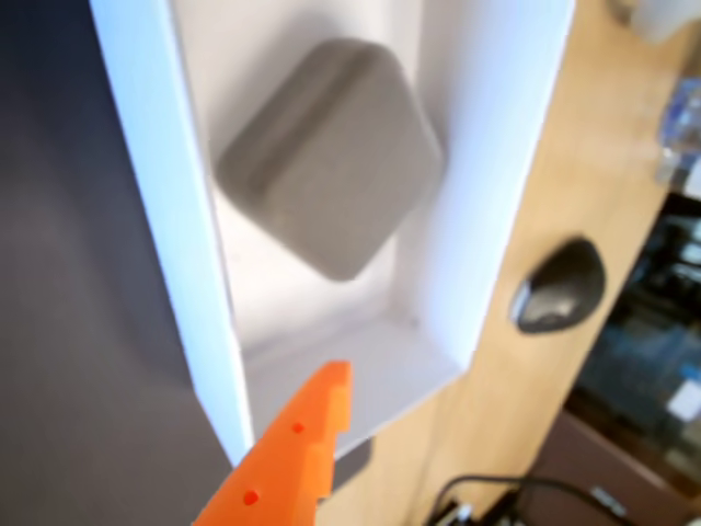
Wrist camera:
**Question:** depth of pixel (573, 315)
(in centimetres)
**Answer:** 39.1 cm

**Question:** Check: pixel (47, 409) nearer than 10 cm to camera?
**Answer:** No

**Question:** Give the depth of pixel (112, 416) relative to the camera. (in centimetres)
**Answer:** 16.5 cm

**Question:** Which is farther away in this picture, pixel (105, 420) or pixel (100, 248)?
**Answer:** Pixel (105, 420)

